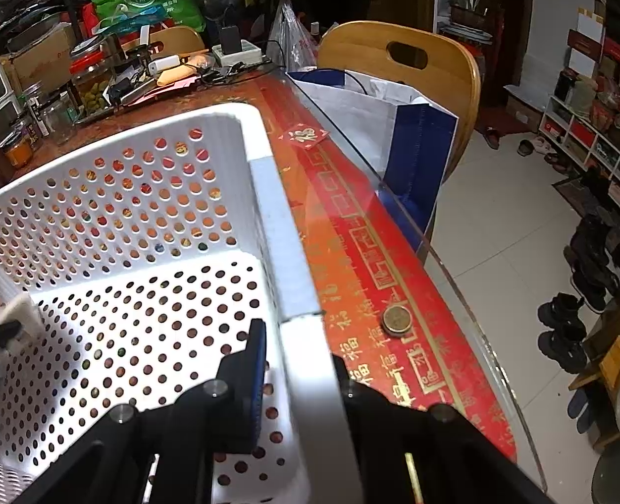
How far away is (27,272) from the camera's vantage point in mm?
195

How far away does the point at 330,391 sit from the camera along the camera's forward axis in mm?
68

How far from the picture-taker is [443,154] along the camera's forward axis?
47.8 cm

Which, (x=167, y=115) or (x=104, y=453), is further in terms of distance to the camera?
(x=167, y=115)

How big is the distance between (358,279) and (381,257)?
0.098 feet

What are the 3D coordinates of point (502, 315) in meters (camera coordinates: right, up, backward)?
(0.782, -0.252, -1.033)

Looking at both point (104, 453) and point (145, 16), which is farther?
point (145, 16)

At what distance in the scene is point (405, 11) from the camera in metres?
1.484

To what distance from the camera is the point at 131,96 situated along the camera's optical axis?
481mm

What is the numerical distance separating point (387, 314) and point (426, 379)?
0.180 feet

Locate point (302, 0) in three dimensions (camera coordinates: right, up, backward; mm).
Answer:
(1, 754, -686)

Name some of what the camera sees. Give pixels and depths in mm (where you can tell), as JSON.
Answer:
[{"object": "white-blue bag", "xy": [402, 123], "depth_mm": 463}, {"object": "table", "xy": [383, 256], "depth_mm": 250}, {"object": "block", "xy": [23, 313], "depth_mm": 172}, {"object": "round brown coin-like disc", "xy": [396, 320], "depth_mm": 208}, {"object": "wooden chair", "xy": [402, 58]}]

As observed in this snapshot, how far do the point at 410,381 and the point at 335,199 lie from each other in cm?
18.1

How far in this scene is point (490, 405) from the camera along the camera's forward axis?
0.166 metres

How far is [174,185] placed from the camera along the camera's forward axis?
18.9cm

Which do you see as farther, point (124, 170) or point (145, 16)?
point (145, 16)

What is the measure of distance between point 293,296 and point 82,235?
20.7cm

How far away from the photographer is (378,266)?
24.3 cm
